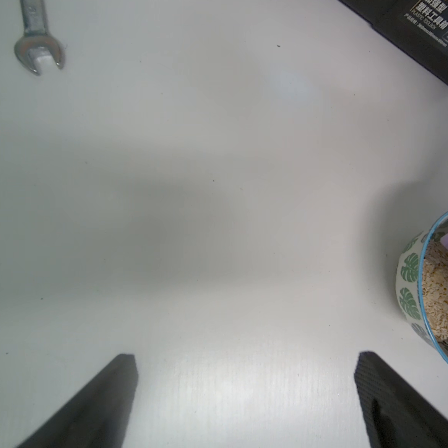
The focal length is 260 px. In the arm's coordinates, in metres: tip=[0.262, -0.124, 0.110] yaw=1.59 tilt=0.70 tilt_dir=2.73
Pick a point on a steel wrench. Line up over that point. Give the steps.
Steel wrench: at (37, 45)
Spot straight below the gripper: (200, 312)
Offset right in the picture ≈ -0.114 m
Offset up in the picture ≈ 0.169 m
Picture right, in the arm's axes = (cos(yaw), sin(yaw)) = (cos(1.59), sin(1.59)) = (-0.019, 1.000)
Picture up, in the arm's axes = (-sin(yaw), cos(yaw)) = (-1.000, -0.019)
Move = offset right × picture right + offset up × picture up = -0.114 × (-0.019, 1.000) + 0.169 × (-1.000, -0.019) = (-0.167, -0.117) m
Target = tip + move = (0.262, -0.124) + (-0.167, -0.117) = (0.095, -0.241) m
Length of the move = √((-0.167)² + (-0.117)²) = 0.204 m
Lined up already (within 0.02 m)? 0.204 ≥ 0.02, so no
